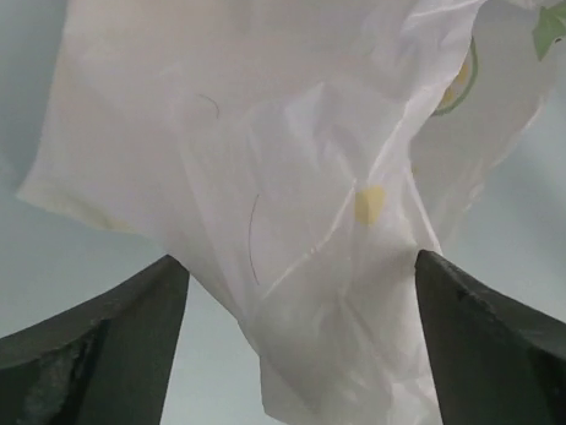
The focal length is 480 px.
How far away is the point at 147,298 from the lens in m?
0.113

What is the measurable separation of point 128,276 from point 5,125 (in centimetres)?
14.1

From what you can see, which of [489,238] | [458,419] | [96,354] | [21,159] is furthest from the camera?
[489,238]

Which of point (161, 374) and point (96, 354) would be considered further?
point (161, 374)

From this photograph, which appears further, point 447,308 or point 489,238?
point 489,238

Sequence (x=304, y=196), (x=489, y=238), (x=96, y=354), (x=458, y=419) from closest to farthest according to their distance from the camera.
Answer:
(x=96, y=354) < (x=458, y=419) < (x=304, y=196) < (x=489, y=238)

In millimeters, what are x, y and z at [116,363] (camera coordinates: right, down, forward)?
(-33, 30, 97)

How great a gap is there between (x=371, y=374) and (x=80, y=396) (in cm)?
9.2

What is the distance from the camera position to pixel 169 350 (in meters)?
0.133

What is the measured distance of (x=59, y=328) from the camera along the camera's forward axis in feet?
0.295

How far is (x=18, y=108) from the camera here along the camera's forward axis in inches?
13.95

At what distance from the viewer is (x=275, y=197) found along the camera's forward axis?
0.143 m

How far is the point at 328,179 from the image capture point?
0.140m

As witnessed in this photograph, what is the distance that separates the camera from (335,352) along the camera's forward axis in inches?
5.80

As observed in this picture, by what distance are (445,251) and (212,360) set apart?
0.230 metres

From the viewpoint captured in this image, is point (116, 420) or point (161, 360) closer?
point (116, 420)

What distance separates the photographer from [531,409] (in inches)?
2.92

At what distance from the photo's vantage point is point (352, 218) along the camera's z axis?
0.463 feet

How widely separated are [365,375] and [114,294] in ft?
0.267

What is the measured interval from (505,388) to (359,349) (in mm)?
66

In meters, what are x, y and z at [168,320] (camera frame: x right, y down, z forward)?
(-0.031, 0.029, 0.131)

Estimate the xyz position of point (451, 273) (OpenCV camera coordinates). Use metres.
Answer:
(0.043, 0.016, 0.121)

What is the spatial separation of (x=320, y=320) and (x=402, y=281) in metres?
0.028
